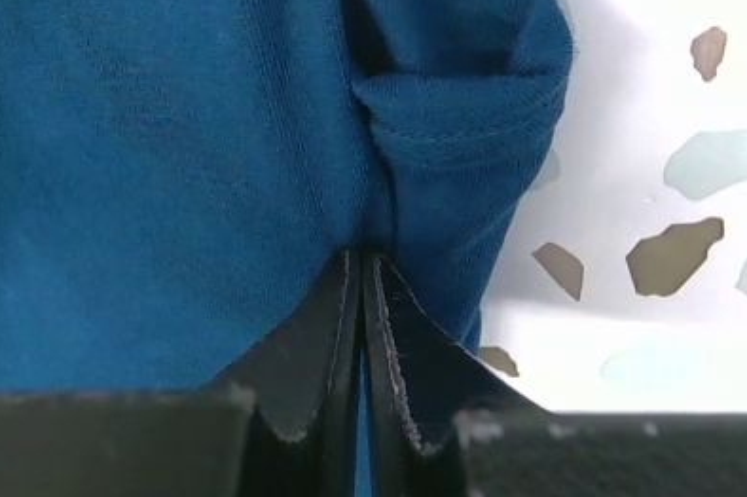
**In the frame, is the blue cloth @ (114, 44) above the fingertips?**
yes

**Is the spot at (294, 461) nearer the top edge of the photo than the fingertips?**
no

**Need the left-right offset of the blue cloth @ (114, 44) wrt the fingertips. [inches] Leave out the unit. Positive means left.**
1.7

